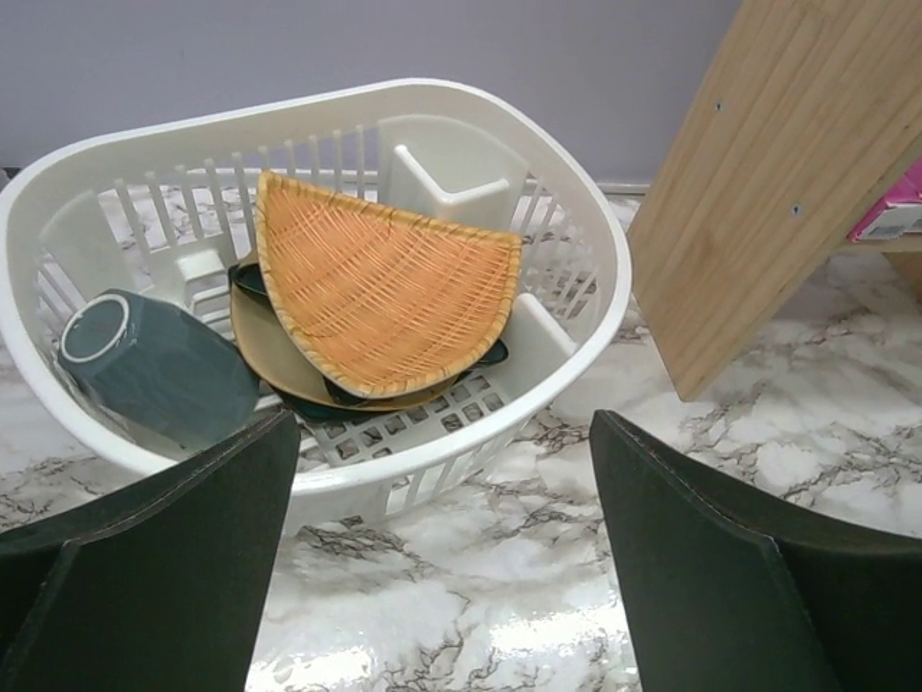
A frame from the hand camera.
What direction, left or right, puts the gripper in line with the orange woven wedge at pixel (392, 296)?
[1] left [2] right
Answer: 1
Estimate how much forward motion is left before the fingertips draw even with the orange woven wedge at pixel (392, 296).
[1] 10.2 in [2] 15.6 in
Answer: 1
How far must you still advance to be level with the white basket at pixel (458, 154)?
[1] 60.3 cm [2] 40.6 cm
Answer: 2
